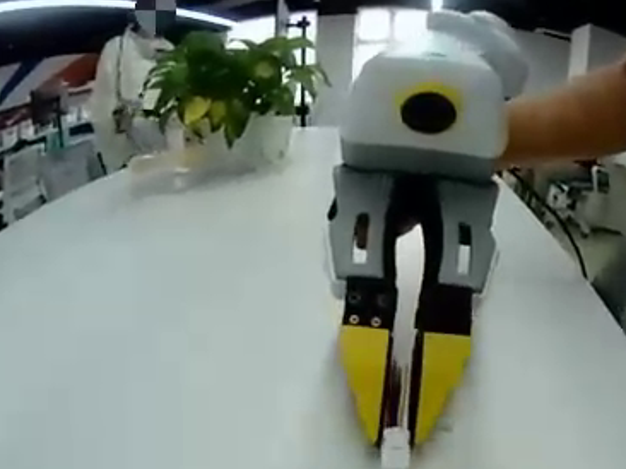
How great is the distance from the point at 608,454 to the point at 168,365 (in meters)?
0.258

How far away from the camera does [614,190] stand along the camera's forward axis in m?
2.473

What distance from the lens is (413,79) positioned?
13.3 cm

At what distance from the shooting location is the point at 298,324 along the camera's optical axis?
0.237m

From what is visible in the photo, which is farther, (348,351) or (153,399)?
(153,399)

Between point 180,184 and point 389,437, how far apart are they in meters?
0.711

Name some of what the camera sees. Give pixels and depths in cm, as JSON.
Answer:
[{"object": "white oval table", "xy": [113, 404], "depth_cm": 17.3}]

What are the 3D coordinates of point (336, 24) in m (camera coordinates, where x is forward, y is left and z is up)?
(5.115, -0.153, 3.399)

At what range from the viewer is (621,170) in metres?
2.393

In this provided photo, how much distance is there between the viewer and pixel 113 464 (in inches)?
5.30

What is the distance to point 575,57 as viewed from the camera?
3730 millimetres

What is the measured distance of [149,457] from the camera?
0.459ft

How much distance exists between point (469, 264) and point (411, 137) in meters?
0.064

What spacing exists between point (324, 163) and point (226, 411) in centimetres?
68.5

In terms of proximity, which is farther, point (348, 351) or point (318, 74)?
point (318, 74)

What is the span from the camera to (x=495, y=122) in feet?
0.453

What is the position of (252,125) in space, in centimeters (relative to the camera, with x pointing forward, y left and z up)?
(69.6, 12.7, 21.9)

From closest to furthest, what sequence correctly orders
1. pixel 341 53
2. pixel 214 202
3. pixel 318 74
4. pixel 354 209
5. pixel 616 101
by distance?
1. pixel 354 209
2. pixel 616 101
3. pixel 214 202
4. pixel 318 74
5. pixel 341 53
